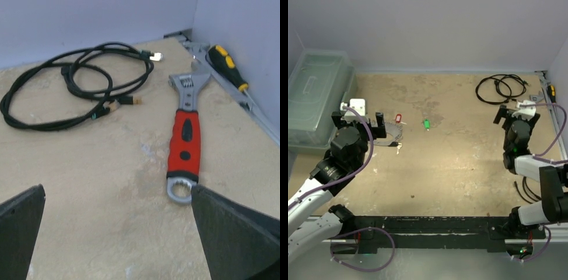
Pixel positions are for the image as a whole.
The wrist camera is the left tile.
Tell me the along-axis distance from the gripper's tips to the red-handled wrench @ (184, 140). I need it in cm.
12.2 centimetres
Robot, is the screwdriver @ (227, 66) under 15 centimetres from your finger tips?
Nope
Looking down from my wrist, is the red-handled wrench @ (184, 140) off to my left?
Nope
